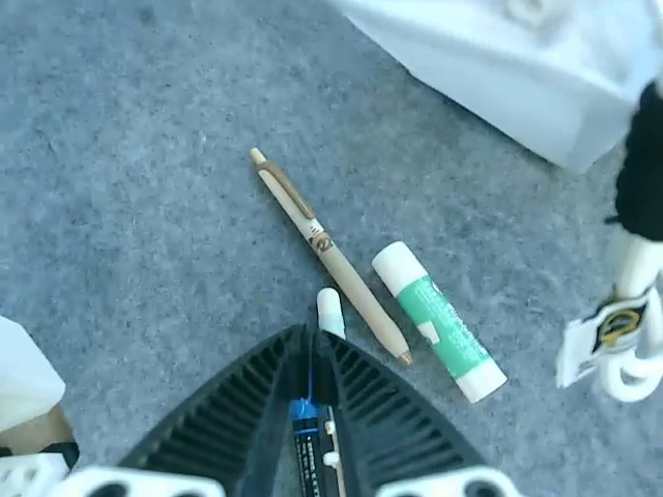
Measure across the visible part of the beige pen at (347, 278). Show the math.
Real size: about 14.2 cm
Edges: (250, 149), (410, 363)
Apparent size = sqrt((410 - 250)^2 + (363 - 149)^2) = 267 px
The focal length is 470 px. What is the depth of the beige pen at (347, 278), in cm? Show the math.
Depth = focal length * real size / apparent size = 470 * 14.2 / 267 = 25.0 cm
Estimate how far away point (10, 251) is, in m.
0.23
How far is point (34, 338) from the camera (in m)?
0.22
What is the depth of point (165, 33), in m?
0.30
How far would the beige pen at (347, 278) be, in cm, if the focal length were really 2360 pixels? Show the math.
Depth = focal length * real size / apparent size = 2360 * 14.2 / 267 = 125.5 cm
